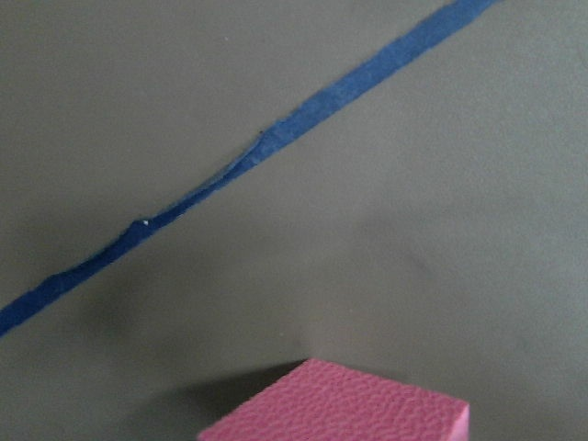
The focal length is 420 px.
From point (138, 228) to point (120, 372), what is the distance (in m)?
0.065

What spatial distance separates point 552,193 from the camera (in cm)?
15.2

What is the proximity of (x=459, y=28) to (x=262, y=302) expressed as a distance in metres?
0.126

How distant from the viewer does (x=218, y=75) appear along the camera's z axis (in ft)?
0.538

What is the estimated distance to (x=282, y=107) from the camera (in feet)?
0.531

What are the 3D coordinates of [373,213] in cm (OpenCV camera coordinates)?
(3.0, -0.2, 16.2)

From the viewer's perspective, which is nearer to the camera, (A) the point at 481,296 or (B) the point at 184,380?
(A) the point at 481,296

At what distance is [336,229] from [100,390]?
0.419 ft

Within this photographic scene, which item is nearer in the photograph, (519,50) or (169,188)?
(519,50)

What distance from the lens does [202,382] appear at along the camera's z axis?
18.1cm

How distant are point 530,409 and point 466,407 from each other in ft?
0.157

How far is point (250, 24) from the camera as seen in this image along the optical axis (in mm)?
160

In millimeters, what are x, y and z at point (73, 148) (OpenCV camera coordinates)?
(-92, -29, 176)

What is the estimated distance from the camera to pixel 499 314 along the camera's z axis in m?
0.161

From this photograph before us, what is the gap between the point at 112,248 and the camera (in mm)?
179

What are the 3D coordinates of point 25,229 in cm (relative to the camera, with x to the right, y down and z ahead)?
(-11.7, 0.4, 18.4)

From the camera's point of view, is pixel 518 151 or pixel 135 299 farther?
pixel 135 299

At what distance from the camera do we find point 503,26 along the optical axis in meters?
0.148

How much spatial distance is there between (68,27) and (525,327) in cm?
21.3

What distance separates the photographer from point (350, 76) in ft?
0.515

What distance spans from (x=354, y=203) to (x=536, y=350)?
0.088 metres
